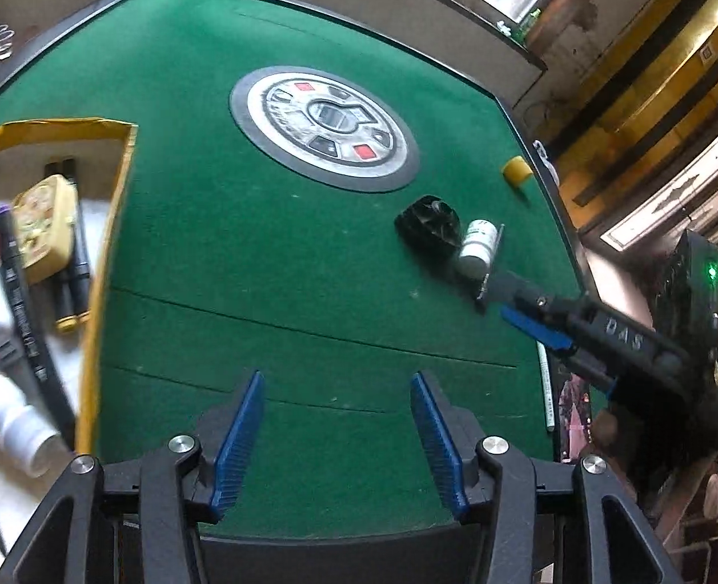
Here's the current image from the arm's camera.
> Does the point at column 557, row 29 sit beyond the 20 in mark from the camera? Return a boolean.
True
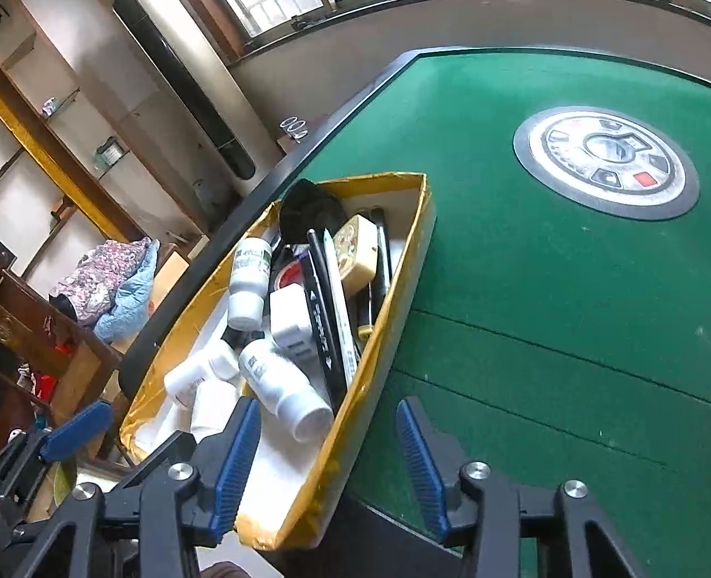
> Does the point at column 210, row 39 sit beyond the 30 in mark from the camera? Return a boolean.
True
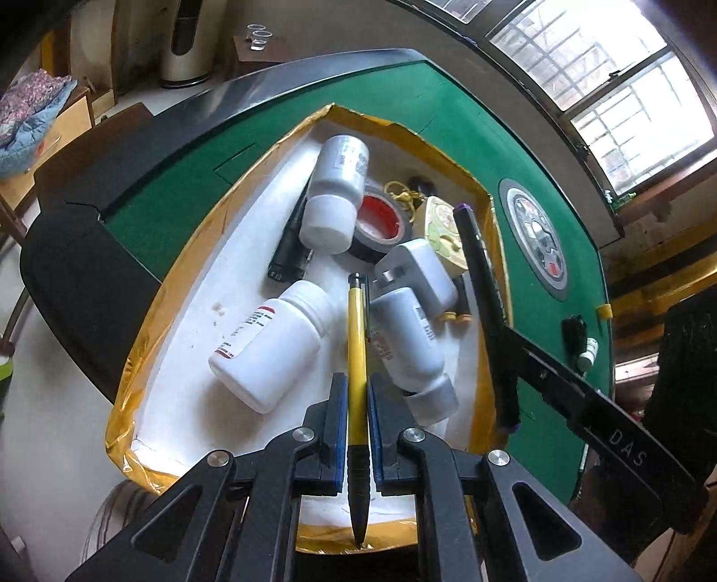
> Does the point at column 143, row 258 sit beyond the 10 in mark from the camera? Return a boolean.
False
